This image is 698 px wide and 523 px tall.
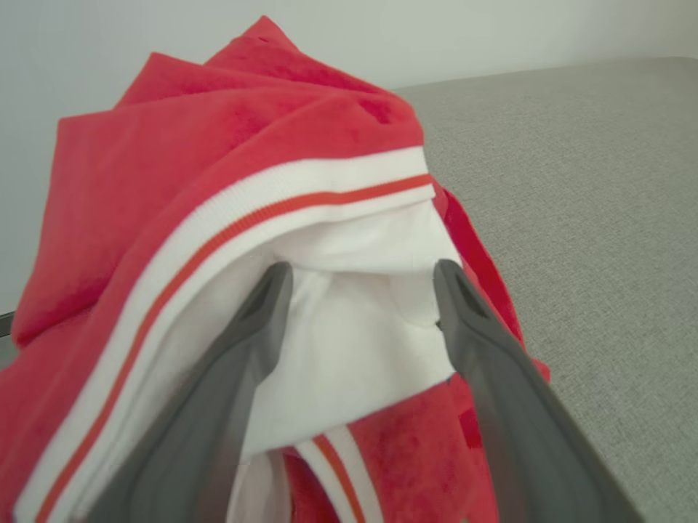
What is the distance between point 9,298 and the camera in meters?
0.494

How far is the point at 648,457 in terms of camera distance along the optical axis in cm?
19.1

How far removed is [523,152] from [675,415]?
24.0 centimetres

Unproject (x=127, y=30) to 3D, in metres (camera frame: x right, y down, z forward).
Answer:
(-0.200, -0.210, 0.315)

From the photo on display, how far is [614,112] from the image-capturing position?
0.408 metres

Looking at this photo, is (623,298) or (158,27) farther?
(158,27)

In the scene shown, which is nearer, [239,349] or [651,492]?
[239,349]

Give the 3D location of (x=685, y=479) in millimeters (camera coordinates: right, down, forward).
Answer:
(179, 116, 186)

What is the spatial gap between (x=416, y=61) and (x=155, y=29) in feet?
0.932

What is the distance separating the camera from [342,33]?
38.5cm

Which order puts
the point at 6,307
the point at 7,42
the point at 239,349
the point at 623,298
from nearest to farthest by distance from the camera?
the point at 239,349
the point at 623,298
the point at 7,42
the point at 6,307

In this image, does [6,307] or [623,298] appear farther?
[6,307]

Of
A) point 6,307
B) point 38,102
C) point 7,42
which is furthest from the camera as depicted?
point 6,307

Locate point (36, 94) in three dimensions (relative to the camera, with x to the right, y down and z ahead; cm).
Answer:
(-30.1, -16.2, 33.1)

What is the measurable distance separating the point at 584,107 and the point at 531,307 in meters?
0.304

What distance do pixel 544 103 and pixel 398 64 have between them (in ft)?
0.567

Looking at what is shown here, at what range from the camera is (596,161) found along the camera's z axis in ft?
1.135

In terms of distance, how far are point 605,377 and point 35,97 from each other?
525mm

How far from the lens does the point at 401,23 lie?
39.7cm

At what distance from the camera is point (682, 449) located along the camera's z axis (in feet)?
0.641

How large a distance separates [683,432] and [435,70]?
42.8 cm

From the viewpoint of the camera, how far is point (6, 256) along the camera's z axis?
476 mm

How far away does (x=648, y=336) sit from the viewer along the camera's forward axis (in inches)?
9.27
